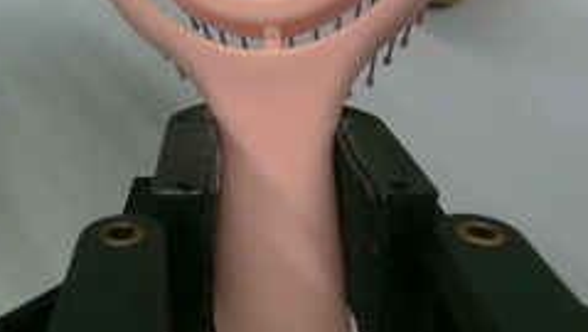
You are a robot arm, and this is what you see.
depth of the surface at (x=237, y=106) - 100mm
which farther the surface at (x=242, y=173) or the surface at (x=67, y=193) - the surface at (x=67, y=193)
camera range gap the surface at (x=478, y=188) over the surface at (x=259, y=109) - 110mm
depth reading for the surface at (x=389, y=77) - 242mm
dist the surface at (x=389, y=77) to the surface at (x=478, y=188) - 63mm
